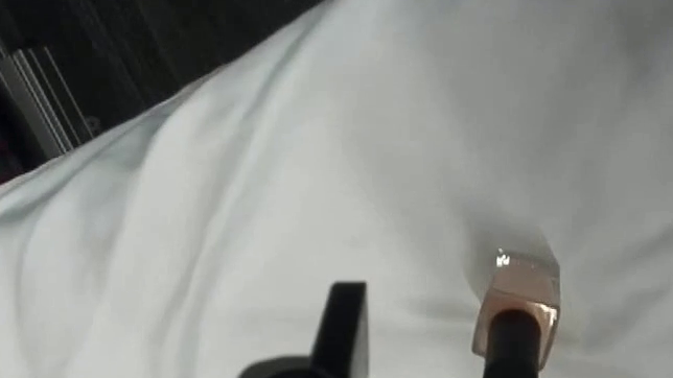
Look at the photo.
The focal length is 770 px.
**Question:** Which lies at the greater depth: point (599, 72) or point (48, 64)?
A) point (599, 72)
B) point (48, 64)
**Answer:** B

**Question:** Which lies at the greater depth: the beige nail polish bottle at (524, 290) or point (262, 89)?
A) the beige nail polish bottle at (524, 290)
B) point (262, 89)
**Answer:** B

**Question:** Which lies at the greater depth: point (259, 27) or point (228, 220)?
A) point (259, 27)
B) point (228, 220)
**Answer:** A

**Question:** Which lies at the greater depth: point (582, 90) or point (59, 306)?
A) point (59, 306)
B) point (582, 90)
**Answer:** A

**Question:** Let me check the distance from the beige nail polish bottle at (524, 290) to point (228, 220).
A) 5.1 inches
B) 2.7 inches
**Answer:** A

